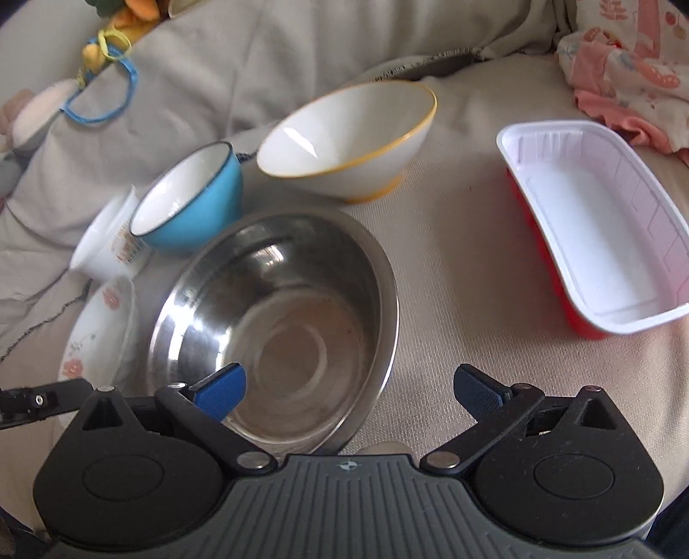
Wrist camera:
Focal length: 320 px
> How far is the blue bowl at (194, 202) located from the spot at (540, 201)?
0.281 m
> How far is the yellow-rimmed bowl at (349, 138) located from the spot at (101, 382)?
0.378 m
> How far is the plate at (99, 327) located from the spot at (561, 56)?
0.697 m
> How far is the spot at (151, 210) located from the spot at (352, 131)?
0.243 m
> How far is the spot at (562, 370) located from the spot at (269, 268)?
0.198 m
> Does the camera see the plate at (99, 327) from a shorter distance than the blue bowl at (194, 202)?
No.
